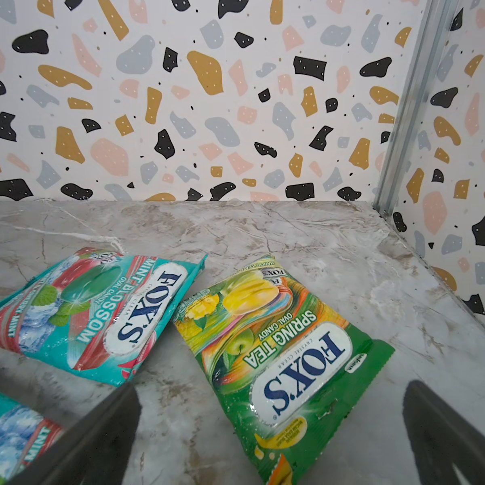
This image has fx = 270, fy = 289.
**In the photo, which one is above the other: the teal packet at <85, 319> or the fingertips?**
The teal packet at <85, 319> appears above the fingertips in the photo.

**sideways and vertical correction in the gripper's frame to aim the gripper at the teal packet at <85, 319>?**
Move 14.6 cm to the left and 6.1 cm down.

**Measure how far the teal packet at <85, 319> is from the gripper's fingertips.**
Looks like 19.1 cm.

